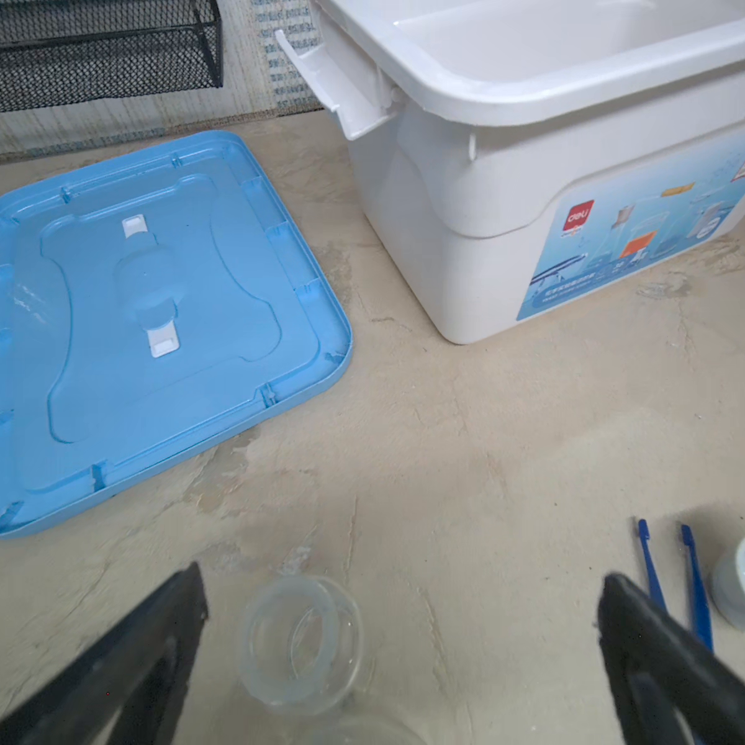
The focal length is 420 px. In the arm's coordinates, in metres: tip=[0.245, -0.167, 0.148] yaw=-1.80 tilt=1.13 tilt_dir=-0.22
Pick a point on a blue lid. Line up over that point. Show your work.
Blue lid: pixel (155, 324)
Going straight down, the gripper lands at: (399, 656)
Error right in the picture ≈ -0.181 m
Error up in the picture ≈ 0.194 m
Picture right, in the arm's axes = (cos(yaw), sin(yaw)) = (cos(-1.80), sin(-1.80)) = (-0.227, -0.974)
Picture up, in the arm's axes = (-sin(yaw), cos(yaw)) = (0.974, -0.227)
Move = error right · picture right + error up · picture up = -0.181 · (-0.227, -0.974) + 0.194 · (0.974, -0.227) = (0.230, 0.132) m
New position = tip + move = (0.245, -0.167) + (0.230, 0.132) = (0.475, -0.035) m
Distance to move = √(0.230² + 0.132²) = 0.265 m
Already lined up (within 0.02 m)? 0.265 ≥ 0.02, so no
